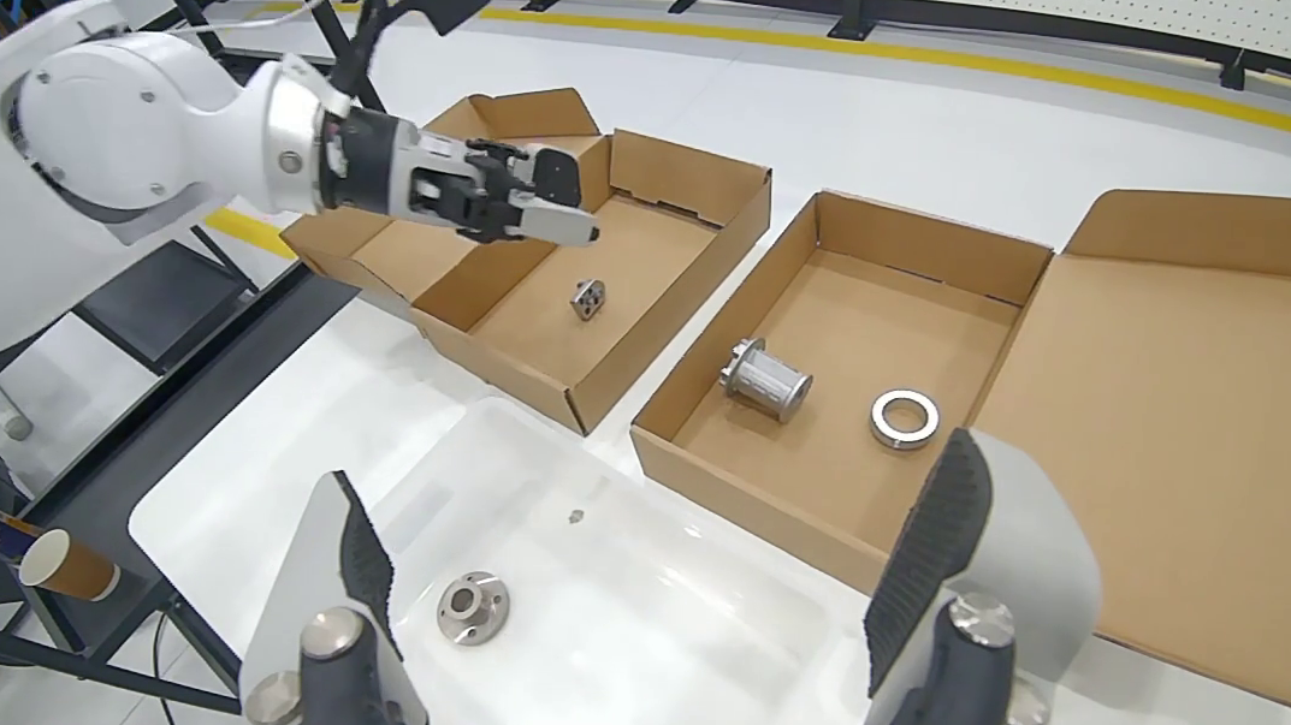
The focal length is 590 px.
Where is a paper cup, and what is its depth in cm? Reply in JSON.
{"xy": [58, 564], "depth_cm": 62.2}
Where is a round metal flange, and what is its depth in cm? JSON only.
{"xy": [475, 604], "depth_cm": 41.9}
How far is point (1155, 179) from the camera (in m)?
0.954
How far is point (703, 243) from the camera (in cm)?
60.2
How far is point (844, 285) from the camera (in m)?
0.539
